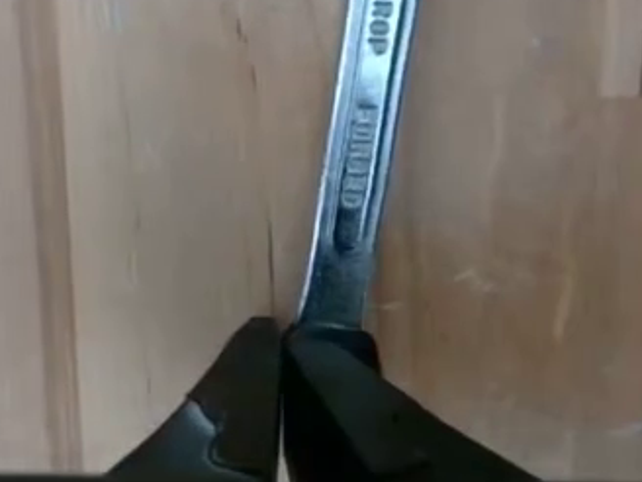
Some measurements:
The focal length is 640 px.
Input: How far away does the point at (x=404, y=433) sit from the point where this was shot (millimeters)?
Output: Roughly 67 millimeters.
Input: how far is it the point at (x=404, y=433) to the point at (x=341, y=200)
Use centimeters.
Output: It's about 4 centimeters.
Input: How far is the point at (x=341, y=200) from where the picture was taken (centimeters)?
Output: I'd say 10 centimeters.
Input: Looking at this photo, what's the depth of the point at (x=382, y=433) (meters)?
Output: 0.07 meters.
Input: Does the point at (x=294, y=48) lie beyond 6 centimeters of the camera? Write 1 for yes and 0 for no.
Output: 1
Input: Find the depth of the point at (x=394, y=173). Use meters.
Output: Roughly 0.10 meters from the viewpoint.
